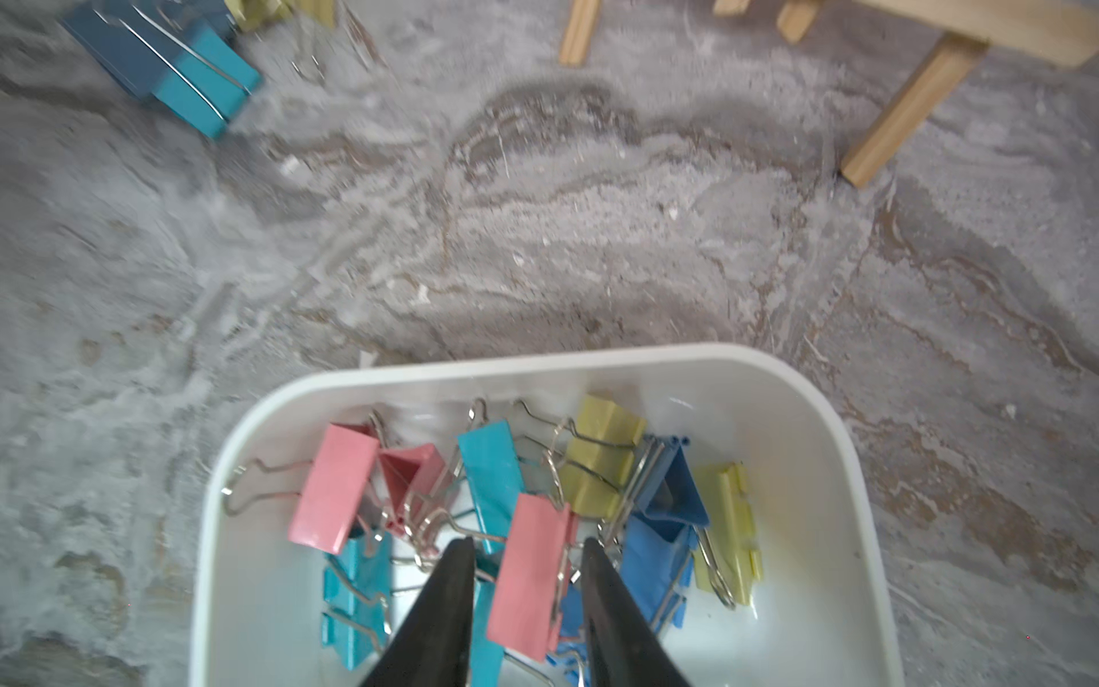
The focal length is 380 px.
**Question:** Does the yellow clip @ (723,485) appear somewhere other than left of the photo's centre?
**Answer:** Yes

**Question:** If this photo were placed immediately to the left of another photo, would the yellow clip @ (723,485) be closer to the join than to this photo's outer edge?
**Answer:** Yes

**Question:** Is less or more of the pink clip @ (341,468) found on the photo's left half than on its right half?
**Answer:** More

